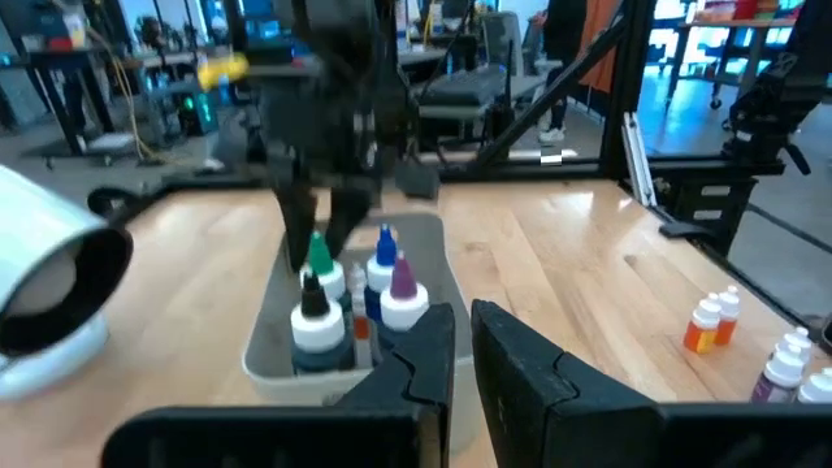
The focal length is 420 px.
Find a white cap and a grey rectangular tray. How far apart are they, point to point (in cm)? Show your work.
White cap: at (319, 332), depth ≈ 22.5 cm
Grey rectangular tray: at (287, 389), depth ≈ 21.2 cm
Difference in the image plane ≈ 2.9 cm
Depth difference = 22.5 − 21.2 = 1.3 cm
Total distance = √(difference in the image plane² + depth difference²) = √(2.9² + 1.3²) = 3.2 cm
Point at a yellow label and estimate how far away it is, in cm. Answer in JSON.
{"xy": [709, 333], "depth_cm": 32.3}
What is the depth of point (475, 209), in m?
0.599
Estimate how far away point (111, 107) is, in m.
3.687
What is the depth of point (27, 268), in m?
0.262
